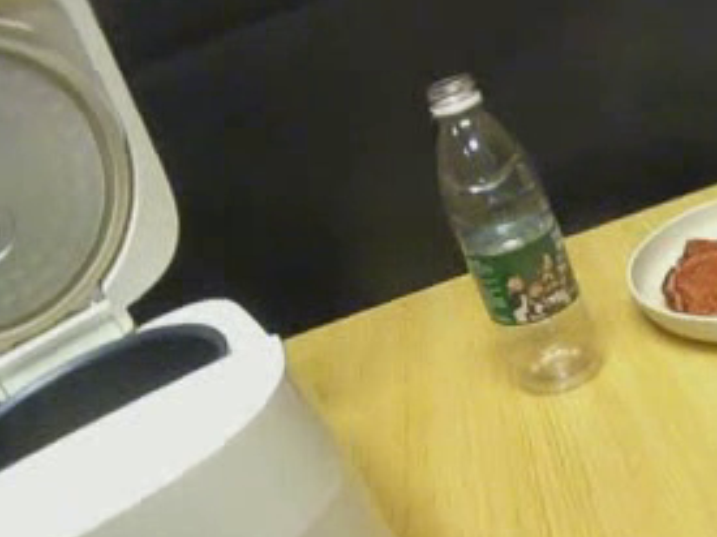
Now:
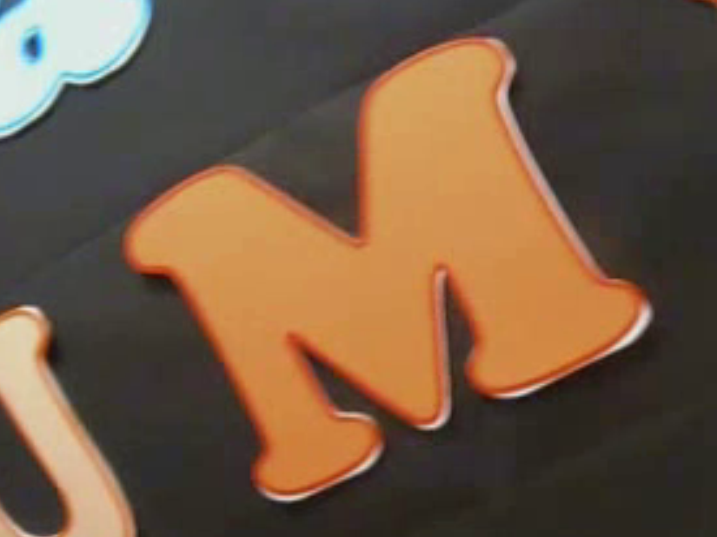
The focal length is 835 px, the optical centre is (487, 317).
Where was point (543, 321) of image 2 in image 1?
out of view
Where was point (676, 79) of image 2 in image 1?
out of view
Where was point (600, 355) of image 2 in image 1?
out of view
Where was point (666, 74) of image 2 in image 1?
out of view
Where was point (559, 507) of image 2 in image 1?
[418, 11]
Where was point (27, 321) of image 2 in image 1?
out of view
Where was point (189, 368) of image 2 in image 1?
out of view
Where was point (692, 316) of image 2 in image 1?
out of view
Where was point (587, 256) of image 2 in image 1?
out of view
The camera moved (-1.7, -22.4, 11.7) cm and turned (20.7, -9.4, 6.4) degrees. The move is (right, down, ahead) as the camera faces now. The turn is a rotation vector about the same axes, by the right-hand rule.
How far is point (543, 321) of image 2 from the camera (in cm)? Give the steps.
Same point in image 1: out of view, so can't triangulate
Estimated depth ≈ 66.9 cm
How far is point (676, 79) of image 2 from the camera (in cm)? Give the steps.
Same point in image 1: out of view, so can't triangulate
Estimated depth ≈ 64.4 cm
